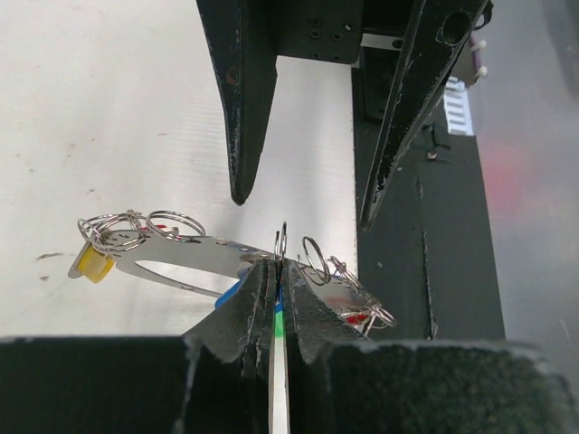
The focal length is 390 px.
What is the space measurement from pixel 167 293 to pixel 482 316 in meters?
0.26

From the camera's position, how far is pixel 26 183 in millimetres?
292

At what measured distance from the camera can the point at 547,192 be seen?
38.8cm

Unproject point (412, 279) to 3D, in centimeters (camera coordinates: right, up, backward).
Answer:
(10.2, -5.2, -32.8)

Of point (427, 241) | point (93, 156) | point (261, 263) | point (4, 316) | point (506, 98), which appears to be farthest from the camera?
point (506, 98)

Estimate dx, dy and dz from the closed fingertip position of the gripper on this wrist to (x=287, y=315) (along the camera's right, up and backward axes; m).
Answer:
(0.003, -0.003, 0.057)

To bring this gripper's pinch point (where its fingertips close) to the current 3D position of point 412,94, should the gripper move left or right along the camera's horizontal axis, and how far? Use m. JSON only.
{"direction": "right", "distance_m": 0.045}

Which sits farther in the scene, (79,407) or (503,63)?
(503,63)

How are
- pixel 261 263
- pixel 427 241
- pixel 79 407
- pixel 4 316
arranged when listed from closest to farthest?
pixel 79 407
pixel 261 263
pixel 4 316
pixel 427 241

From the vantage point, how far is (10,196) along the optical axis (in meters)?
0.29

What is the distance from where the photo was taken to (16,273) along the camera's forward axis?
0.27 meters

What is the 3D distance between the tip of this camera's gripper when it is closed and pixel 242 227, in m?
0.17

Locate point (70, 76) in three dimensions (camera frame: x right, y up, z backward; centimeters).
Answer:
(-18.5, 11.8, -32.6)

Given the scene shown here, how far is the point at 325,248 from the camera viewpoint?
322mm

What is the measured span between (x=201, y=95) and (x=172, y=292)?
0.17 meters

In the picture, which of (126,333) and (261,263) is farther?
(126,333)

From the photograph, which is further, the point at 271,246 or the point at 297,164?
the point at 297,164

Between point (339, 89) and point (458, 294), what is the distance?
0.21m

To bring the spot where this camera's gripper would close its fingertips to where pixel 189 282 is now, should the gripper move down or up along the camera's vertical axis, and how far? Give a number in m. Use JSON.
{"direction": "down", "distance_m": 0.029}

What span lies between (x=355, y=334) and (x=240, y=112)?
0.328 feet

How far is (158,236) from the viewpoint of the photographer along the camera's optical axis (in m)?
0.15

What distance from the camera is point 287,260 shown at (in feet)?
0.46

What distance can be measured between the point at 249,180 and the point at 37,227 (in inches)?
7.97

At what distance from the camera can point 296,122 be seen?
0.36 meters

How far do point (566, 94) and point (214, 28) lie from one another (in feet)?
1.50

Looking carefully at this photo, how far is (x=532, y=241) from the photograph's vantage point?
1.197 feet

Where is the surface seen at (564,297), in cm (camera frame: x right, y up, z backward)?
(24.7, -7.2, -35.2)
